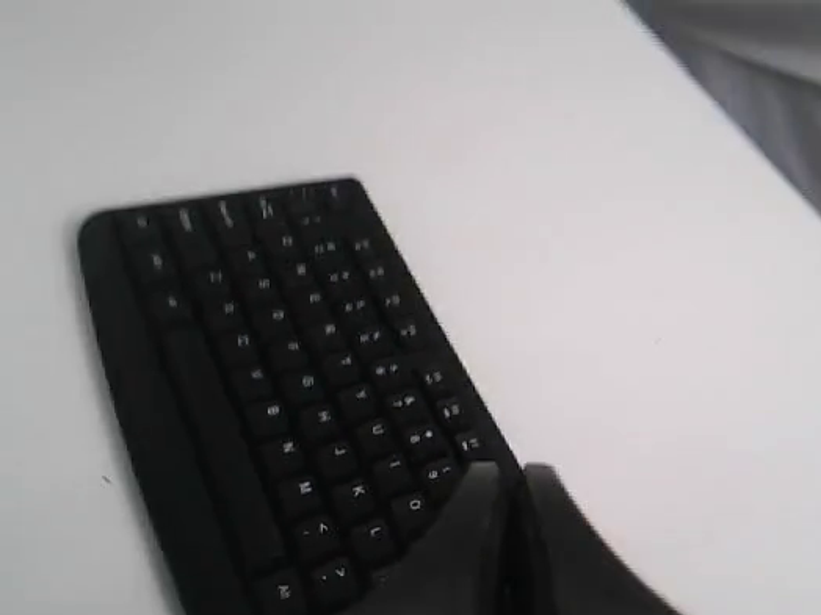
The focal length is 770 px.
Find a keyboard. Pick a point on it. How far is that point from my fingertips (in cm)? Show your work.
Where the fingertips would meet: at (510, 560), depth ≈ 12.0 cm
Keyboard: at (304, 418), depth ≈ 33.0 cm
Forward = object depth − fingertip depth = 33.0 − 12.0 = 21.0 cm
Right of the fingertips ≈ -8.5 cm
Down from the fingertips ≈ -0.2 cm
Total distance = √(forward² + right² + down²) = √(21.0² + (-8.5)² + (-0.2)²) = 22.7 cm
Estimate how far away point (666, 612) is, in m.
0.076
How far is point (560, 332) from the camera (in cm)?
43.6
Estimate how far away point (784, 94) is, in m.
1.063
